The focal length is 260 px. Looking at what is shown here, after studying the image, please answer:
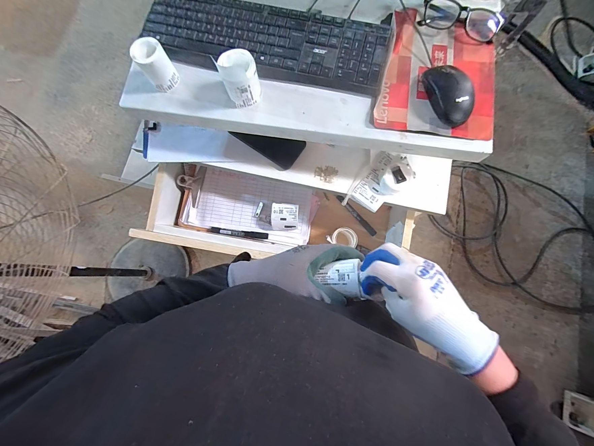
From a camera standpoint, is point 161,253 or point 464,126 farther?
point 161,253

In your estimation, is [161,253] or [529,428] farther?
[161,253]

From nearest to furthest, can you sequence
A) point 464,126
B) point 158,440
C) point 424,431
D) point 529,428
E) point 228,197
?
point 158,440, point 424,431, point 529,428, point 464,126, point 228,197

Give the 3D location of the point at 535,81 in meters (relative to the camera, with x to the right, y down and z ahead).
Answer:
(1.499, -0.893, 1.618)

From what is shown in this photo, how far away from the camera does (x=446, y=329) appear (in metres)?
0.269

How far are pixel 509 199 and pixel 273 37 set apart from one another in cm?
164.1

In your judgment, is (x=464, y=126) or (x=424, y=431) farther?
(x=464, y=126)

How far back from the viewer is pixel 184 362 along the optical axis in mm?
185

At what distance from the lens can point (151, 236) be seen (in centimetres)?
56.6

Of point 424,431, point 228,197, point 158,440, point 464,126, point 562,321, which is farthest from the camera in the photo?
point 562,321

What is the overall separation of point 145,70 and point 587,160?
2.250 metres

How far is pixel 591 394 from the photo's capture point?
3.983ft

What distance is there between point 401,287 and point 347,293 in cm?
8.6

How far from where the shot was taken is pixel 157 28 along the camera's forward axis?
446mm

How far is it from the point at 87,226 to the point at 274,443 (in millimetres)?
1763

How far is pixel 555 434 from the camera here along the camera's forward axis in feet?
0.820

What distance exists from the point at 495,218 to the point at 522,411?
1542 mm

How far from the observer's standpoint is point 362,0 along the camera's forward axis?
0.456m

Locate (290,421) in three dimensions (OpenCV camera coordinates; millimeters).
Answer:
(-5, 137, 177)

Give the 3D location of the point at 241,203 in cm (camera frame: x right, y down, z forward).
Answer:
(-14.1, -4.9, 64.9)

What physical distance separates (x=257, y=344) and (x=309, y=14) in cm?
51.7

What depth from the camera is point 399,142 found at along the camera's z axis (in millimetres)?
425

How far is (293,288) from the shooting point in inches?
13.44
